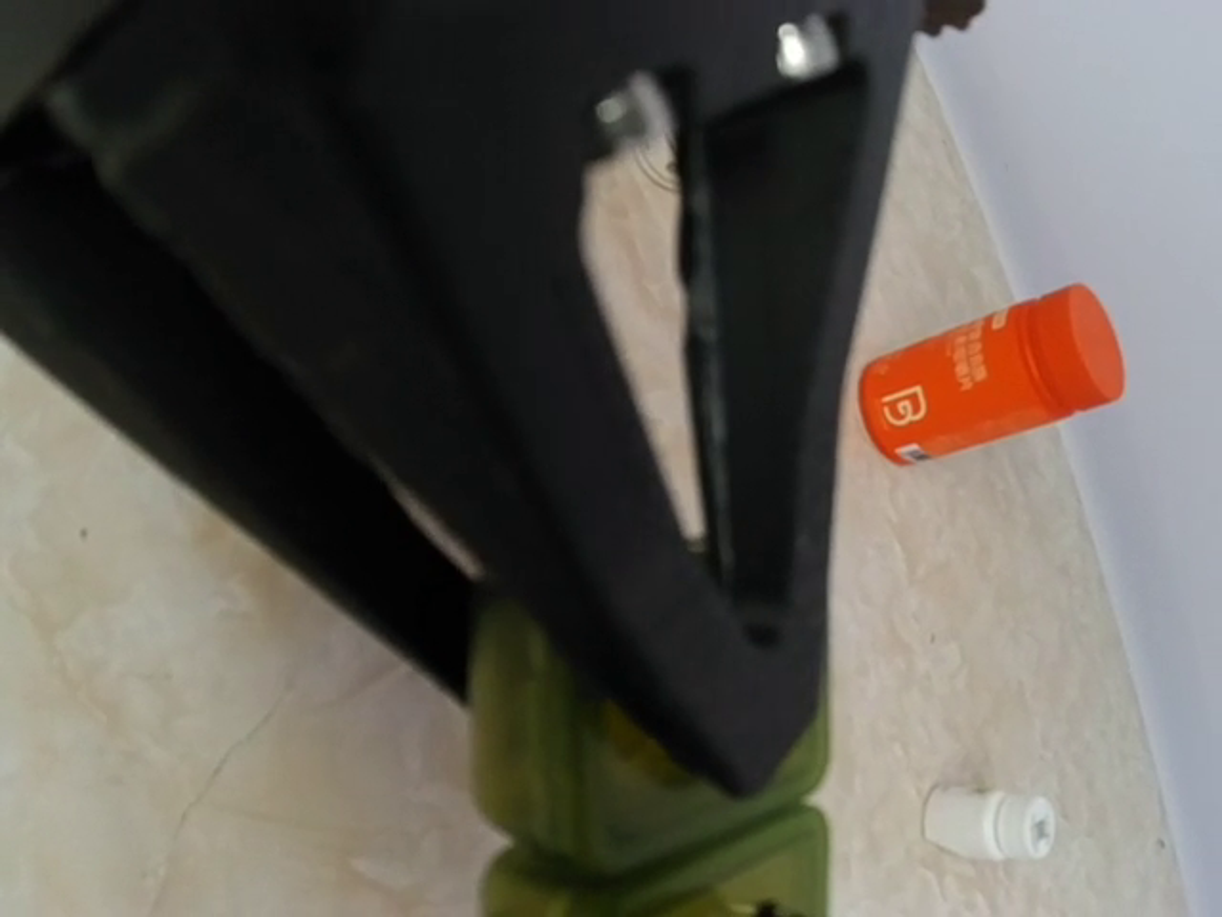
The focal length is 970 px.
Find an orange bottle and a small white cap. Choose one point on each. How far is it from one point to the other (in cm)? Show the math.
Orange bottle: pixel (995, 375), depth ≈ 38.1 cm
Small white cap: pixel (991, 826), depth ≈ 36.7 cm
Offset in the image plane ≈ 18.3 cm
Depth offset = 38.1 − 36.7 = 1.4 cm
Total distance = √(offset in the image plane² + depth offset²) = √(18.3² + 1.4²) = 18.4 cm
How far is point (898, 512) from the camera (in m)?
0.434
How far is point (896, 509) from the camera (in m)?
0.434
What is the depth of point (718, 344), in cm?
8.4
